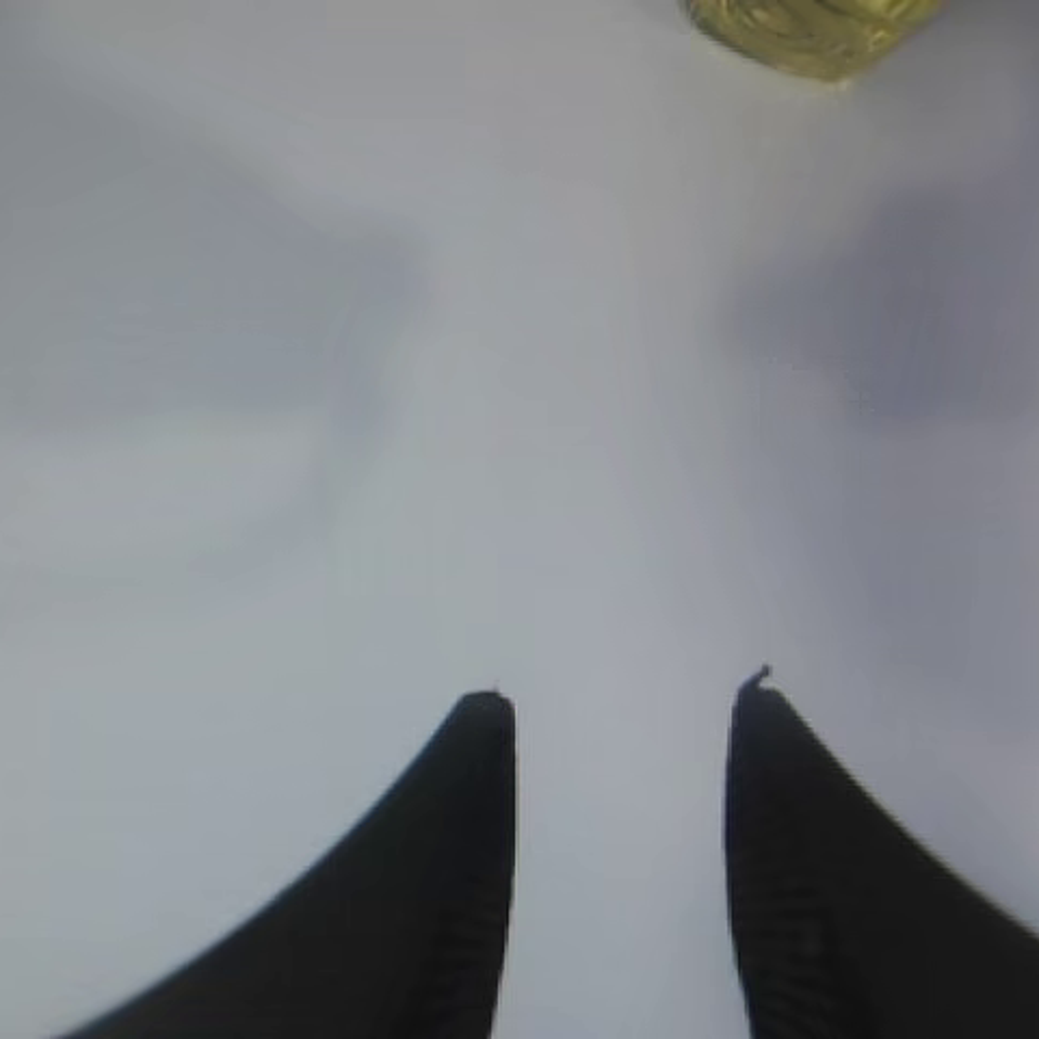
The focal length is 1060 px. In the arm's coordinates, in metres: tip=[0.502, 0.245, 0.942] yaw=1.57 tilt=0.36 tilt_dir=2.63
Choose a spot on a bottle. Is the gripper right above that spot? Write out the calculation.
Bottle: at (808, 37)
Going straight down, the gripper lands at: (499, 563)
Offset right in the image ≈ 0.079 m
Offset up in the image ≈ 0.140 m
Image right, in the arm's axes = (cos(yaw), sin(yaw)) = (cos(1.57), sin(1.57)) = (0.001, 1.000)
Image up, in the arm's axes = (-sin(yaw), cos(yaw)) = (-1.000, 0.001)
Move = offset right × image right + offset up × image up = 0.079 × (0.001, 1.000) + 0.140 × (-1.000, 0.001) = (-0.140, 0.079) m
New position = tip + move = (0.502, 0.245) + (-0.140, 0.079) = (0.362, 0.324) m
Distance to move = √((-0.140)² + 0.079²) = 0.161 m
Lined up (within 0.02 m)? 0.161 ≥ 0.02, so no
